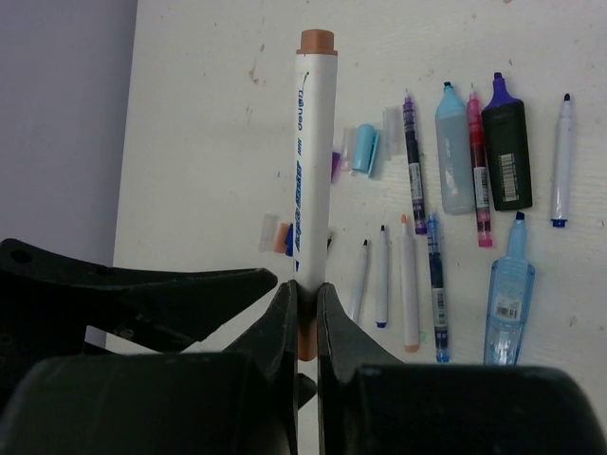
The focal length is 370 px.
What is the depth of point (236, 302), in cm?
19.0
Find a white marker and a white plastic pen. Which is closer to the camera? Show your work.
White marker: at (560, 215), depth ≈ 24.3 cm
White plastic pen: at (317, 56), depth ≈ 10.7 cm
Compare the depths: 10.7 < 24.3
Closer to the camera: white plastic pen
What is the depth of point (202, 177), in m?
0.48
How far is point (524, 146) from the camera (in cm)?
25.2
